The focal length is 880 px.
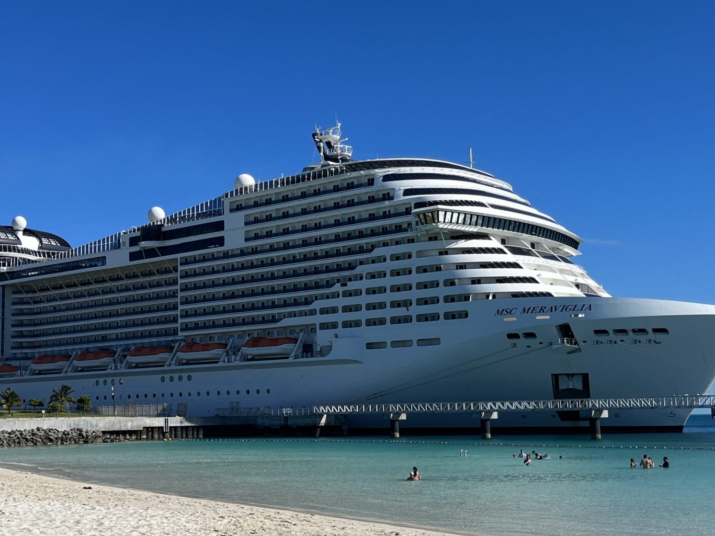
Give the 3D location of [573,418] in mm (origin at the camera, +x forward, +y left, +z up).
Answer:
(62524, -14523, -10241)

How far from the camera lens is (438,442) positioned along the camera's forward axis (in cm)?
6234

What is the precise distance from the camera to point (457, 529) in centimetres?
2174

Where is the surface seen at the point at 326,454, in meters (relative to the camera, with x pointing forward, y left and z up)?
(52.71, 1.90, -11.08)

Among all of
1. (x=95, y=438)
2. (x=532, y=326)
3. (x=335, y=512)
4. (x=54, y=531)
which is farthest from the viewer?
(x=95, y=438)

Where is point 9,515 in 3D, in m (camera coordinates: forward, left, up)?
(19.23, 7.86, -5.62)

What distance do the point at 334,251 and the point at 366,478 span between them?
1507 inches

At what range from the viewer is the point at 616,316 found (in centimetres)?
5560

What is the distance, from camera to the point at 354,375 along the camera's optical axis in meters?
67.1

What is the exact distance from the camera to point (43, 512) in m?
20.2

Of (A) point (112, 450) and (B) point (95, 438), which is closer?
(A) point (112, 450)

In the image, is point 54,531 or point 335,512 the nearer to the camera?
point 54,531

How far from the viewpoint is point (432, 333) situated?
2442 inches

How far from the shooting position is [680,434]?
68755 millimetres

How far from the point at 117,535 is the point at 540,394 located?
48.0 meters

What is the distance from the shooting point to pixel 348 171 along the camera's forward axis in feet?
247

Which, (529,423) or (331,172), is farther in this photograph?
(331,172)

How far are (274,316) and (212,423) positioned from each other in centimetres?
1111

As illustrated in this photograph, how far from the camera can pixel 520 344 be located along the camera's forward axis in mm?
58744

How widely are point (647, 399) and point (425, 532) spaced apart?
43.3 metres

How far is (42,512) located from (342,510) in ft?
30.1

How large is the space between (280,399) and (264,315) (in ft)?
27.0

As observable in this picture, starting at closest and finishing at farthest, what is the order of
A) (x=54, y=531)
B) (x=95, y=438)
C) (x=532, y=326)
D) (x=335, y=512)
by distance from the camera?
(x=54, y=531)
(x=335, y=512)
(x=532, y=326)
(x=95, y=438)
